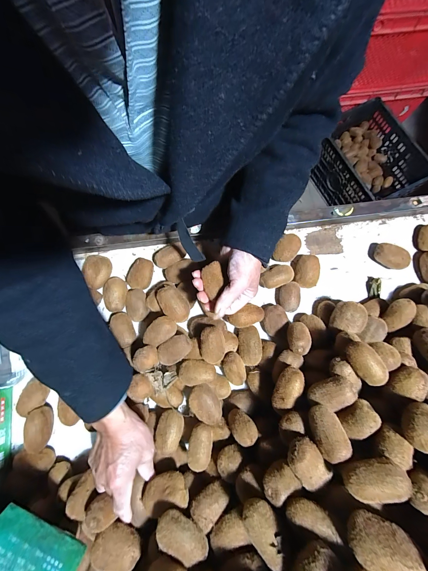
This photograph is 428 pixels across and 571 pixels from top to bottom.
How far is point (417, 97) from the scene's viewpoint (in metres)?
1.28

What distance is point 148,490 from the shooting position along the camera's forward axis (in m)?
0.36

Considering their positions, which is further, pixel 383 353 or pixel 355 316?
pixel 355 316

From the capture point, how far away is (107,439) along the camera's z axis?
338mm

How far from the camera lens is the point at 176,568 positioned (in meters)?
0.28

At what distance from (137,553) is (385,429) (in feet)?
1.21

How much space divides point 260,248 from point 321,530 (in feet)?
1.10

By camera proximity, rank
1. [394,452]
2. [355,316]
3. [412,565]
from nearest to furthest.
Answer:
[412,565] → [394,452] → [355,316]

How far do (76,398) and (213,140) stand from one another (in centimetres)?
33.5

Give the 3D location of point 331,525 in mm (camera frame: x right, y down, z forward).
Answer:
(128, 262, 262)

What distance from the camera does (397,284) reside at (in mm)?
509

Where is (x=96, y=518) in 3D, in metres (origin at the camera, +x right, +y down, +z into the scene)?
(-0.161, 0.320, 0.330)

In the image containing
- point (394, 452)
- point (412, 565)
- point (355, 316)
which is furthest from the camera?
point (355, 316)

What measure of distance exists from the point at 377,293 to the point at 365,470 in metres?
0.33

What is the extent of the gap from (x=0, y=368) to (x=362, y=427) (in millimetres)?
627

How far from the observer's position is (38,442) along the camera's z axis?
42.0 centimetres

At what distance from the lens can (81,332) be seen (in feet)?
1.01

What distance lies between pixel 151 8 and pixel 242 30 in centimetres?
5.9

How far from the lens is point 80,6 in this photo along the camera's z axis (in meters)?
0.14

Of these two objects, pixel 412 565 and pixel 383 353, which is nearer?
pixel 412 565

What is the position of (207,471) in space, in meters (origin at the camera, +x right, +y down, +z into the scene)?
(-0.010, 0.295, 0.382)

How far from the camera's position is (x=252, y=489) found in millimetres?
321

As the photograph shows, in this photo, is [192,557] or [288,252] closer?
[192,557]
